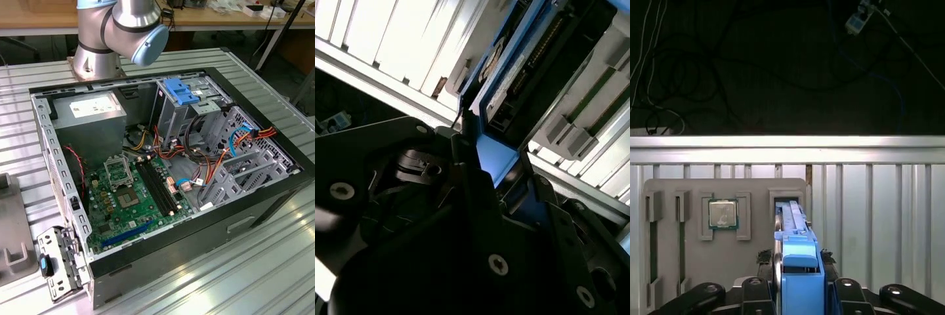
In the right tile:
Operator: The processor chip near (723, 214) from the disk near (790, 217), distance? (Unit: mm) Answer in JSON.
Robot: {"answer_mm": 139}
Operator: Find the true width of the processor chip near (723, 214). (Unit: mm) Answer in JSON.
Robot: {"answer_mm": 36}
Operator: If I'm looking through this camera, how far away is the disk near (790, 217)? (Unit: mm) Answer in JSON.
Robot: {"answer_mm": 203}
